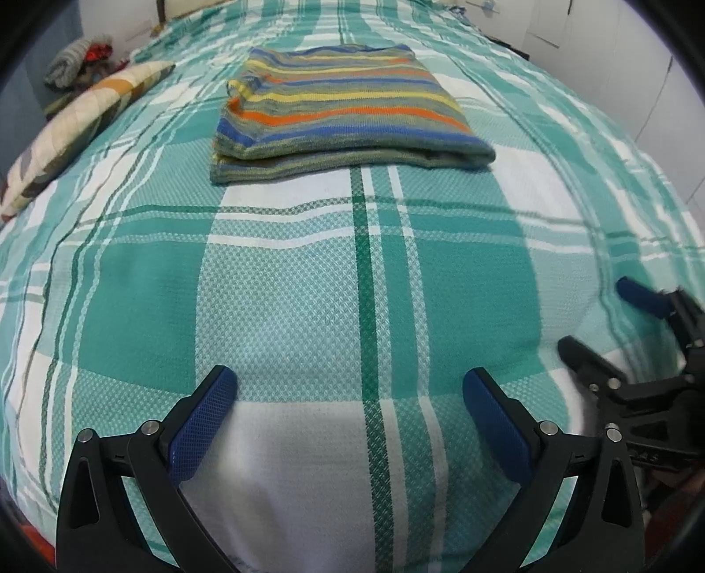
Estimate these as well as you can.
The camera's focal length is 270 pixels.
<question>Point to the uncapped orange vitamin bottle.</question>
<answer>I don't see any uncapped orange vitamin bottle in this image.</answer>
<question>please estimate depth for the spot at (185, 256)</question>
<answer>4.4 in</answer>
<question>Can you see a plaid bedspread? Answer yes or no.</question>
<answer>Yes</answer>
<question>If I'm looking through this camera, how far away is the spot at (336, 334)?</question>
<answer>3.9 in</answer>
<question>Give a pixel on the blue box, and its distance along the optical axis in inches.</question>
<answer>This photo doesn't show any blue box.</answer>
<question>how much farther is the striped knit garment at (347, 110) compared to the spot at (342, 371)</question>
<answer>2.2 in</answer>
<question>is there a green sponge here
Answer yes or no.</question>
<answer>No</answer>
